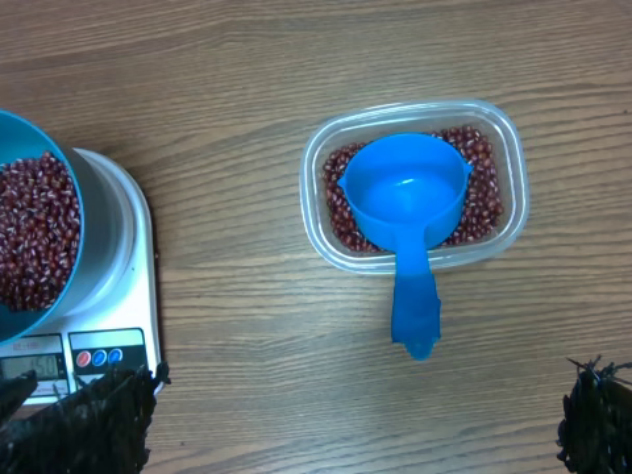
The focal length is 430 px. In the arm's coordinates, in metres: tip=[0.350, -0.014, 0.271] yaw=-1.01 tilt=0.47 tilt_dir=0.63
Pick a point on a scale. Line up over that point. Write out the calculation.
Scale: at (98, 337)
Spot straight below the gripper: (377, 286)
Offset right in the image ≈ -0.241 m
Offset up in the image ≈ -0.046 m
Image right, in the arm's axes = (cos(yaw), sin(yaw)) = (cos(-1.01), sin(-1.01)) = (0.532, -0.847)
Image up, in the arm's axes = (-sin(yaw), cos(yaw)) = (0.847, 0.532)
Move = offset right * image right + offset up * image up = -0.241 * (0.532, -0.847) + (-0.046) * (0.847, 0.532) = (-0.167, 0.180) m
Goal = tip + move = (0.350, -0.014) + (-0.167, 0.180) = (0.183, 0.166) m
Distance to move = sqrt((-0.167)^2 + 0.180^2) = 0.246 m
Lined up already (within 0.02 m)? 0.246 >= 0.02, so no
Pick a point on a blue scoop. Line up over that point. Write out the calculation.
Blue scoop: at (404, 178)
Spot straight below the gripper: (377, 286)
Offset right in the image ≈ 0.021 m
Offset up in the image ≈ 0.087 m
Image right, in the arm's axes = (cos(yaw), sin(yaw)) = (cos(-1.01), sin(-1.01)) = (0.532, -0.847)
Image up, in the arm's axes = (-sin(yaw), cos(yaw)) = (0.847, 0.532)
Move = offset right * image right + offset up * image up = 0.021 * (0.532, -0.847) + 0.087 * (0.847, 0.532) = (0.085, 0.028) m
Goal = tip + move = (0.350, -0.014) + (0.085, 0.028) = (0.435, 0.014) m
Distance to move = sqrt(0.085^2 + 0.028^2) = 0.089 m
Lined up already (within 0.02 m)? 0.089 >= 0.02, so no
